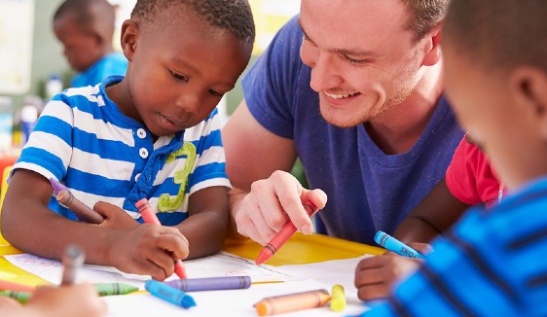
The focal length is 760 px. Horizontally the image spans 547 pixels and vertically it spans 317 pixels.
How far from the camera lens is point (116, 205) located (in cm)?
108

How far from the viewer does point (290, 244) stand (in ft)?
3.85

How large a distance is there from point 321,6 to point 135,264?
49 cm

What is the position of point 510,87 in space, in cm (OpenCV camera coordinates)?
(15, -4, 48)

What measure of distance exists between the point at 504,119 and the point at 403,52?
693 mm

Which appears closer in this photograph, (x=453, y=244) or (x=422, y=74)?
(x=453, y=244)

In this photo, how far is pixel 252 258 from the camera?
1089 mm

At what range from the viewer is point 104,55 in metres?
3.07

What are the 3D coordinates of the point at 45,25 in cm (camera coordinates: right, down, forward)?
(-124, -72, 405)

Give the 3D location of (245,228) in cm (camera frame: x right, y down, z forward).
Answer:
(-4, 10, 104)

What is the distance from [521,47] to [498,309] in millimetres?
167

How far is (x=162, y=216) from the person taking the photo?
1.16 m

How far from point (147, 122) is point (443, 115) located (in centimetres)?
51

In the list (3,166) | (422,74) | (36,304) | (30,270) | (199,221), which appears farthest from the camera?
(3,166)

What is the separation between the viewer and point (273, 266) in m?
1.02

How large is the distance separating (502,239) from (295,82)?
3.43 ft

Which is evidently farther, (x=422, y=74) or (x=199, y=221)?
(x=422, y=74)

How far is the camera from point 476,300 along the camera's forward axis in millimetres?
399

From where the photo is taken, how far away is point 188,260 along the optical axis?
102cm

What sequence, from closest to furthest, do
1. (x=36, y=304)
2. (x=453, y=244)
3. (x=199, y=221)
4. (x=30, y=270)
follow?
(x=453, y=244) → (x=36, y=304) → (x=30, y=270) → (x=199, y=221)

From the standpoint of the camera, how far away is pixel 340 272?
1.00 metres

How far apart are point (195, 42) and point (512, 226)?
78 cm

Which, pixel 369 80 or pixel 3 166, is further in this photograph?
pixel 3 166
